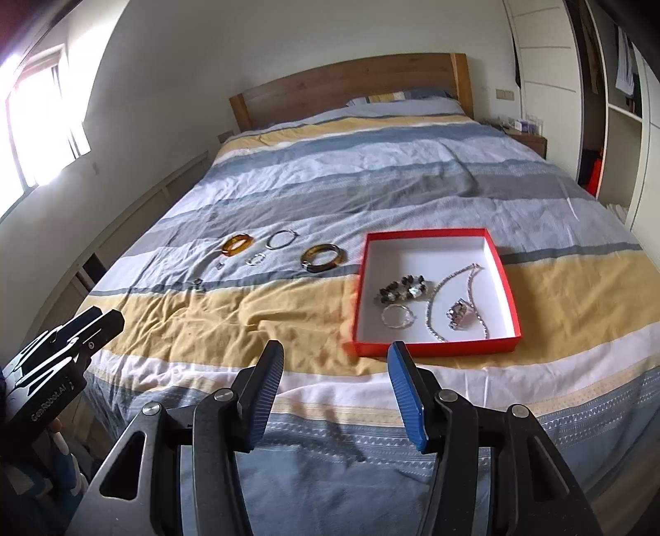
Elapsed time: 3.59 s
Input: Between the red box seen at (361, 288) and the surface at (352, 415), which is at greater depth?
Output: the red box seen at (361, 288)
Input: whats closer to the camera the surface at (430, 289) or the nightstand seen at (528, 139)
Output: the surface at (430, 289)
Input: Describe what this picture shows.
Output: A robot gripper is in front of a bed with a striped cover, on which some bracelets and rings lie beside a shallow red and white box of jewelry.
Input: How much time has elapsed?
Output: The elapsed time is 3.59 seconds.
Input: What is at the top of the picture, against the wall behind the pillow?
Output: It is a wooden headboard.
Input: More than 35 centimetres between the camera and the surface at (456, 143)?
Output: yes
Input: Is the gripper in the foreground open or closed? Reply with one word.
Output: Open
